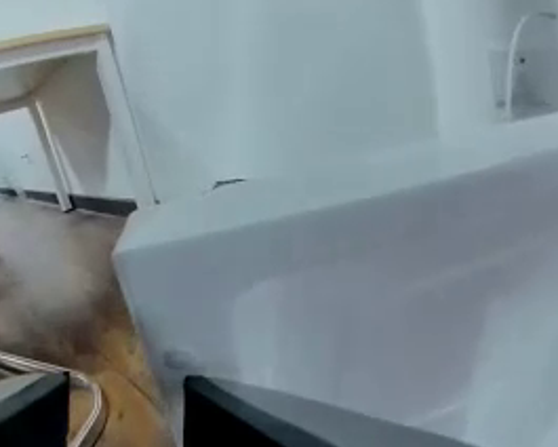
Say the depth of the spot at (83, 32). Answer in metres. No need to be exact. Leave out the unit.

0.78

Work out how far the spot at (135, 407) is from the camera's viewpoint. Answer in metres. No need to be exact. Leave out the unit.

0.43

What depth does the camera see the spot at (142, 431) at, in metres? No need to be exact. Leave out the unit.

0.39

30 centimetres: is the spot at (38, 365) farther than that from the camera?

Yes.

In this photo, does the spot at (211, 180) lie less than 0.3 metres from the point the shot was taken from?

No.

